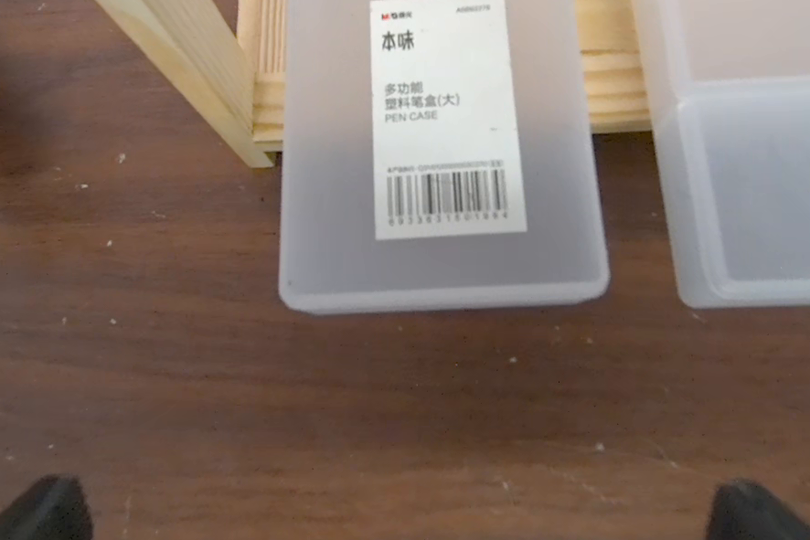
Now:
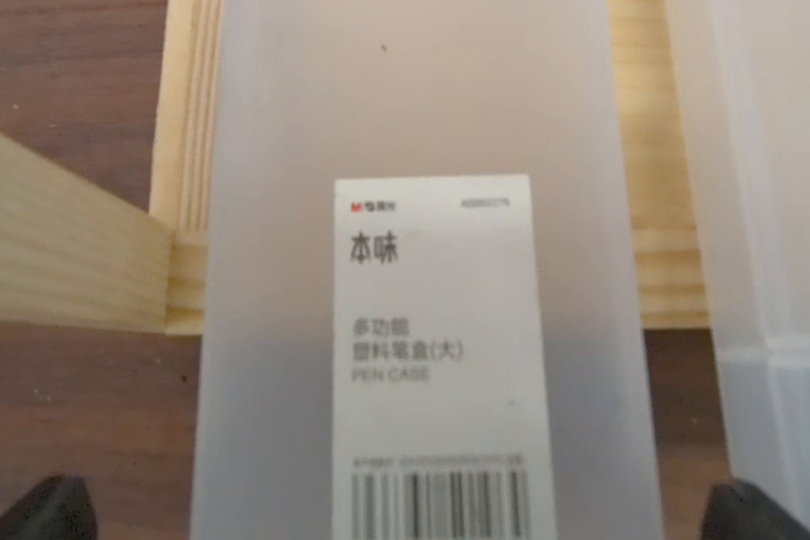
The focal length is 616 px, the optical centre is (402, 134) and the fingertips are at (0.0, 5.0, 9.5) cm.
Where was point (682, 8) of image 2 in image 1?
out of view
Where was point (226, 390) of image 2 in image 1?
[299, 137]
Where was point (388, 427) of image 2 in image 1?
[410, 147]
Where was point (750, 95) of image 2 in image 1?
out of view
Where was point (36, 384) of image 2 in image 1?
[153, 207]
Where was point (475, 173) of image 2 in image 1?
out of view
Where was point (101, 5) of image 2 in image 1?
out of view
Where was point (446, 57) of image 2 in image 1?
out of view
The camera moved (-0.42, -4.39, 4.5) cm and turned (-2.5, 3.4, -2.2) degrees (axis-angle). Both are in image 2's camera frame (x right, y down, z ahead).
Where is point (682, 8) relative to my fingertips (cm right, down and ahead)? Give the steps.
Match in image 1: out of view, so can't triangulate
Depth ≈ 12.7 cm
Right of the camera ≈ 5.8 cm
Down from the camera ≈ -2.4 cm
Offset = (right, down, depth) - fingertips = (5.8, -2.4, 12.7) - (0.0, 5.0, 9.5) = (5.8, -7.4, 3.2) cm
Would the fingertips close on that exact spot? no
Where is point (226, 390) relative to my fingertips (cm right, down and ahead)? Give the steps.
Match in image 1: (299, 137)
Lens distortion: small
Without the rotation = (299, 137) rotated by (2.5, -3.4, 2.2) degrees = (261, 105)
Parallax in y = 105 - 390 = -285 px
Pixels from centre = 105 - 134 = -29 px
Depth = (focal length * move down - pixels from centre * move ahead) / parallax = (616 * (-4.39) - (-29) * 4.5) / (-285) = (-2704.24 - (-130.5)) / (-285) = -2573.74 / (-285) = 9.0 cm
Right of the camera ≈ -2.6 cm
Down from the camera ≈ 3.5 cm
Offset = (right, down, depth) - fingertips = (-2.6, 3.5, 9.0) - (0.0, 5.0, 9.5) = (-2.6, -1.5, -0.5) cm
Would the fingertips close on that exact spot? maybe
